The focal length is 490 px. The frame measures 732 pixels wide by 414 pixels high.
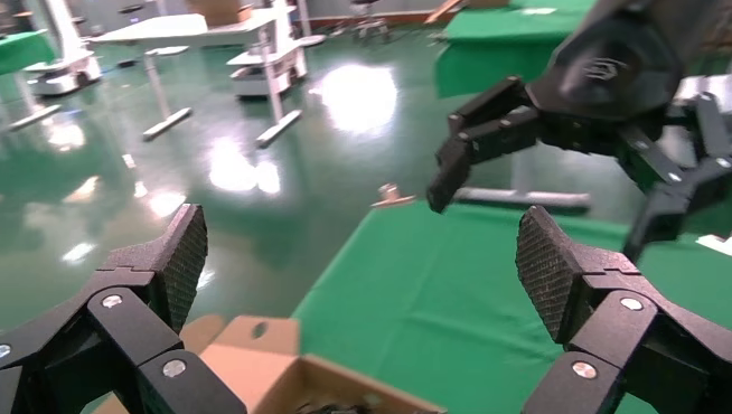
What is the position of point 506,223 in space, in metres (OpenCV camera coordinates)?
(0.235, 0.027, 0.840)

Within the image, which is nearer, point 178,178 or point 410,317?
point 410,317

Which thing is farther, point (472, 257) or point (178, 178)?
point (178, 178)

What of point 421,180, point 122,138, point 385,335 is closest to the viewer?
point 385,335

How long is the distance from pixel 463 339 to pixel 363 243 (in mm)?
254

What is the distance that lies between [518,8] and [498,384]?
187.7 cm

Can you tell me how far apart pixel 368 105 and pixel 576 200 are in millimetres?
1904

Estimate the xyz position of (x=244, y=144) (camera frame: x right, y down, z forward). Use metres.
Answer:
(-0.838, -0.428, 3.296)

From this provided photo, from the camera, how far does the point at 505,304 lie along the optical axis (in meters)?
0.681

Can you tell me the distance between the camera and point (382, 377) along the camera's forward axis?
23.45 inches

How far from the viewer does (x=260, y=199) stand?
2.643 m

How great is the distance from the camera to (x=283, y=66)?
13.752 ft

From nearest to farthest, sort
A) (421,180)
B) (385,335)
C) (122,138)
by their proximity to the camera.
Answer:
(385,335), (421,180), (122,138)

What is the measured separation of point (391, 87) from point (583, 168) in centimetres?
192.2

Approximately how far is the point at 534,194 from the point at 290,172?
137.6 cm

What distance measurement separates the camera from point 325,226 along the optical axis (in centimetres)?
237.0

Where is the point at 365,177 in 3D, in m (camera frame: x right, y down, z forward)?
(-0.008, -0.167, 2.737)

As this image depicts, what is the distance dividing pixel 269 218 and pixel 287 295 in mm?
609

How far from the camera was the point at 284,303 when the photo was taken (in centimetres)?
192.9

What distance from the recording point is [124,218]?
2620mm

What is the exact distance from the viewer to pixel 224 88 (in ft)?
14.632

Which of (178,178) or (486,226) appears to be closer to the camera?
(486,226)

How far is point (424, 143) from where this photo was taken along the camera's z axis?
3.033 metres
